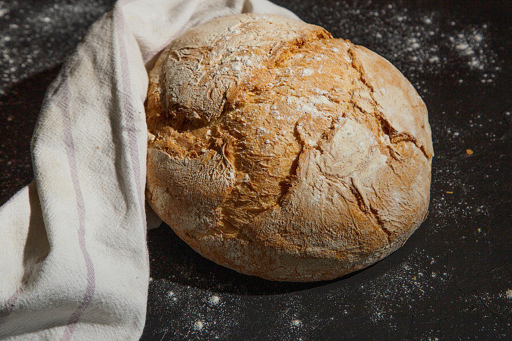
Prompt: Can you tell how far the round loaf of bread at (284, 147) is from the camera (m)? Leave out the unit.
Response: 0.497

Prompt: How wide must the gripper open to fit around the round loaf of bread at (284, 147) (m)? Leave out the unit.
Response: 0.235

